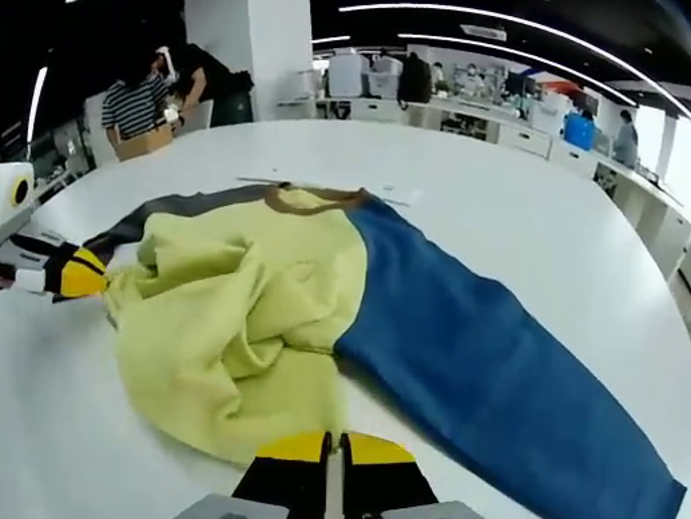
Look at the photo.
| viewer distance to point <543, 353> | 15.3cm |
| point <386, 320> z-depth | 18.2cm |
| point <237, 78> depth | 130.1cm |
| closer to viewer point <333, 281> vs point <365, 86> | point <333, 281> |
